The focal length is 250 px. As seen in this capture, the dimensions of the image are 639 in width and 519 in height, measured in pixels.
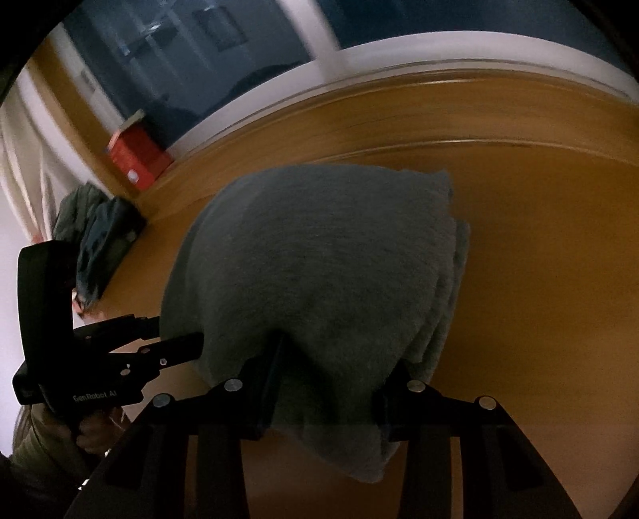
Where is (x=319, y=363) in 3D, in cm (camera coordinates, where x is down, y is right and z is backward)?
(4.2, -0.1, -11.3)

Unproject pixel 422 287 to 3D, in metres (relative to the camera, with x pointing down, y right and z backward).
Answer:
(0.006, 0.049, -0.112)

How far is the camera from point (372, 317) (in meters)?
0.111

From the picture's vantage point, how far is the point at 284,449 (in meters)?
0.159

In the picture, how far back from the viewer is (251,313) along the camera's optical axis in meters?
0.125

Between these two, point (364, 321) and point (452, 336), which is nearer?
point (364, 321)

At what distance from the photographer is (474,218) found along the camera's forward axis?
0.656 ft

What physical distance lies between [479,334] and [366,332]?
4.04 inches

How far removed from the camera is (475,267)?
17.6cm

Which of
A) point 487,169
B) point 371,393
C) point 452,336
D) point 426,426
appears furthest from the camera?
point 487,169

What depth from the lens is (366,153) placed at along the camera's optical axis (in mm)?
293

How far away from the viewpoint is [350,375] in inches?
4.13

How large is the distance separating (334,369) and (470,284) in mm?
134

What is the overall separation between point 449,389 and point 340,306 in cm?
10.3

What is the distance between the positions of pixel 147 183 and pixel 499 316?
2.729 feet

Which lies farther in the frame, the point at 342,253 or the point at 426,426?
the point at 342,253

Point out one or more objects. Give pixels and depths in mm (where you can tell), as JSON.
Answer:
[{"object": "wooden table", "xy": [559, 239]}, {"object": "red box", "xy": [135, 159], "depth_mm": 490}]

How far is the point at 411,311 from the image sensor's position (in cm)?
10.9
